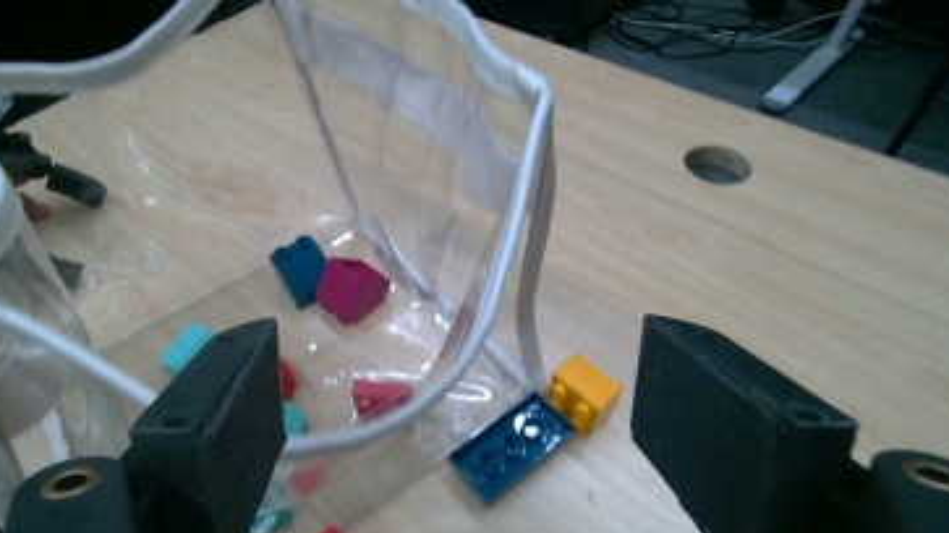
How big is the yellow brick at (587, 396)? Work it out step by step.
Real size ≈ 3.3 cm
Edge pixels: (557, 369), (606, 413)
Apparent size = √((606 - 557)² + (413 - 369)²) = 66 px
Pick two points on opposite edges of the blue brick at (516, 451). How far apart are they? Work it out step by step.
Real size ≈ 3.2 cm
Edge pixels: (494, 423), (531, 470)
Apparent size = √((531 - 494)² + (470 - 423)²) = 60 px
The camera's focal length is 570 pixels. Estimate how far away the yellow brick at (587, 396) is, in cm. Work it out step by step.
Depth = focal length × real size / apparent size = 570 × 3.3 / 66 = 28.5 cm
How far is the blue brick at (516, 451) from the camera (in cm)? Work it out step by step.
Depth = focal length × real size / apparent size = 570 × 3.2 / 60 = 30.4 cm
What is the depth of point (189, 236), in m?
0.437
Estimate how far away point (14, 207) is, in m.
0.162
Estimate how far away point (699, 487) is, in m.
0.081
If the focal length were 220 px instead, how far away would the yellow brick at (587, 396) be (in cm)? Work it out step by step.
Depth = focal length × real size / apparent size = 220 × 3.3 / 66 = 11.0 cm
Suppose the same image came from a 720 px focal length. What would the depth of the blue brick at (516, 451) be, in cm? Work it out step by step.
Depth = focal length × real size / apparent size = 720 × 3.2 / 60 = 38.4 cm
